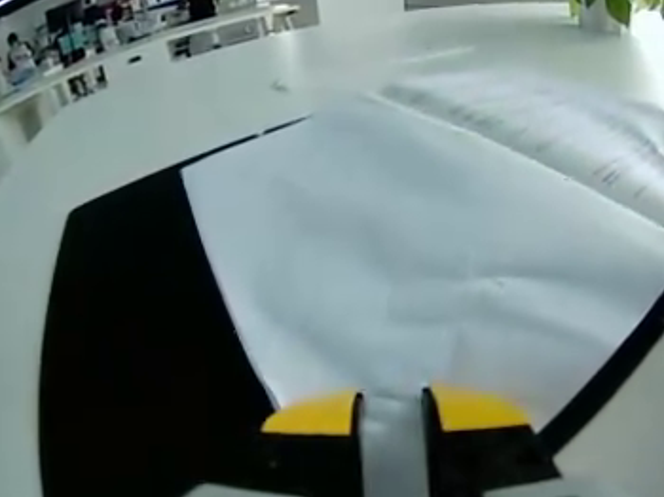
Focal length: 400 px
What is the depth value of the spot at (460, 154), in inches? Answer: 9.1 in.
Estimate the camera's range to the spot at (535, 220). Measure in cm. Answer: 17.2 cm.
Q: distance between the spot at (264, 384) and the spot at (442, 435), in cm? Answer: 7.7 cm.
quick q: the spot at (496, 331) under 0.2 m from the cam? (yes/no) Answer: Yes.
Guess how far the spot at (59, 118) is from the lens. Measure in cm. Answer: 67.6 cm.
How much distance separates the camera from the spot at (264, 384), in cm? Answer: 14.1 cm.
